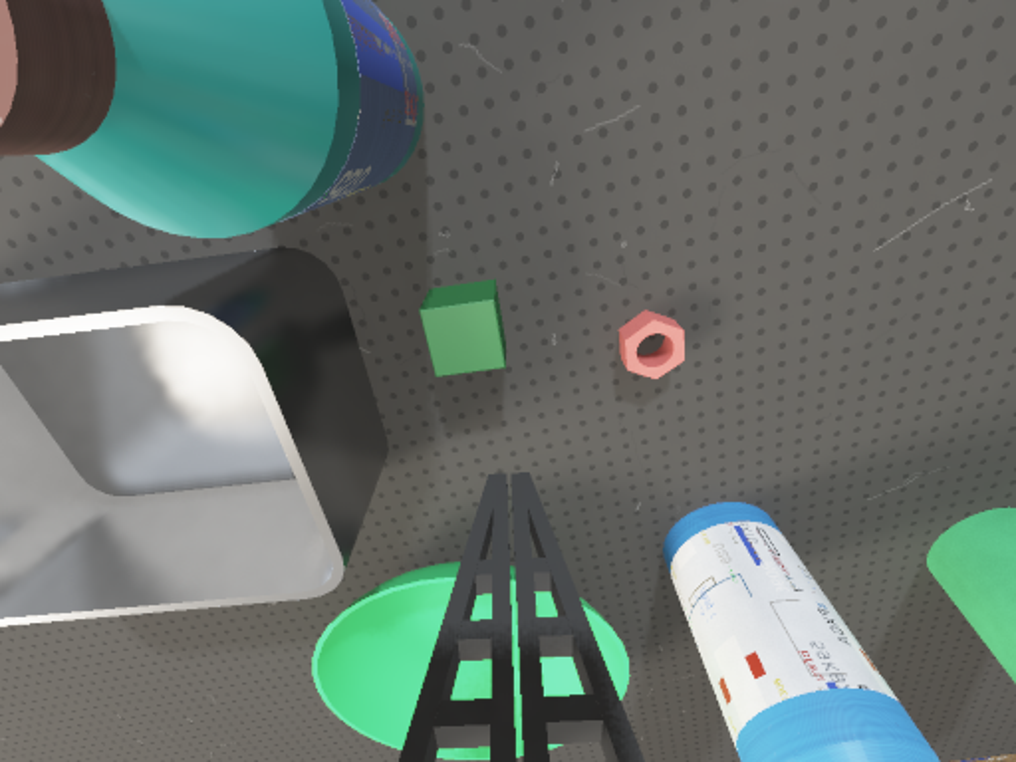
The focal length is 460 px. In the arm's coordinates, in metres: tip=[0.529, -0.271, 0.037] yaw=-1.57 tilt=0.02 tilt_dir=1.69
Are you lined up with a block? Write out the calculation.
Block: pixel (465, 328)
Going straight down, the gripper lands at: (507, 318)
Error right in the image: about -0.017 m
Error up in the image: about 0.008 m (as if seen from straight overhead; perspective puts the point's pixel below the landing spot)
Image right, in the arm's axes = (cos(yaw), sin(yaw)) = (cos(-1.57), sin(-1.57)) = (0.001, -1.000)
Image up, in the arm's axes = (-sin(yaw), cos(yaw)) = (1.000, 0.001)
Move = error right * image right + error up * image up = -0.017 * (0.001, -1.000) + 0.008 * (1.000, 0.001) = (0.008, 0.017) m
New position = tip + move = (0.529, -0.271) + (0.008, 0.017) = (0.537, -0.254) m
Distance to move = sqrt(0.008^2 + 0.017^2) = 0.019 m
Lined up (within 0.02 m)? 0.019 < 0.02, so yes
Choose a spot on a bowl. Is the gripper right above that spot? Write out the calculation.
Bowl: pixel (399, 645)
Going straight down, the gripper lands at: (507, 318)
Error right in the image: about -0.081 m
Error up in the image: about -0.232 m
Image right, in the arm's axes = (cos(yaw), sin(yaw)) = (cos(-1.57), sin(-1.57)) = (0.001, -1.000)
Image up, in the arm's axes = (-sin(yaw), cos(yaw)) = (1.000, 0.001)
Move = error right * image right + error up * image up = -0.081 * (0.001, -1.000) + (-0.232) * (1.000, 0.001) = (-0.232, 0.081) m
New position = tip + move = (0.529, -0.271) + (-0.232, 0.081) = (0.297, -0.190) m
Distance to move = sqrt((-0.232)^2 + 0.081^2) = 0.246 m
Lined up (within 0.02 m)? 0.246 >= 0.02, so no
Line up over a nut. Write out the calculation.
Nut: pixel (661, 354)
Going straight down, the gripper lands at: (507, 318)
Error right in the image: about 0.072 m
Error up in the image: about -0.017 m
Image right, in the arm's axes = (cos(yaw), sin(yaw)) = (cos(-1.57), sin(-1.57)) = (0.001, -1.000)
Image up, in the arm's axes = (-sin(yaw), cos(yaw)) = (1.000, 0.001)
Move = error right * image right + error up * image up = 0.072 * (0.001, -1.000) + (-0.017) * (1.000, 0.001) = (-0.017, -0.072) m
New position = tip + move = (0.529, -0.271) + (-0.017, -0.072) = (0.512, -0.343) m
Distance to move = sqrt((-0.017)^2 + (-0.072)^2) = 0.074 m
Lined up before the move (within 0.02 m)? 0.074 >= 0.02, so no
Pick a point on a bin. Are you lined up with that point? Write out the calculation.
Bin: pixel (181, 437)
Going straight down, the gripper lands at: (507, 318)
Error right in the image: about -0.171 m
Error up in the image: about -0.059 m
Image right, in the arm's axes = (cos(yaw), sin(yaw)) = (cos(-1.57), sin(-1.57)) = (0.001, -1.000)
Image up, in the arm's axes = (-sin(yaw), cos(yaw)) = (1.000, 0.001)
Move = error right * image right + error up * image up = -0.171 * (0.001, -1.000) + (-0.059) * (1.000, 0.001) = (-0.059, 0.171) m
New position = tip + move = (0.529, -0.271) + (-0.059, 0.171) = (0.470, -0.100) m
Distance to move = sqrt((-0.059)^2 + 0.171^2) = 0.181 m
Lined up (within 0.02 m)? 0.181 >= 0.02, so no
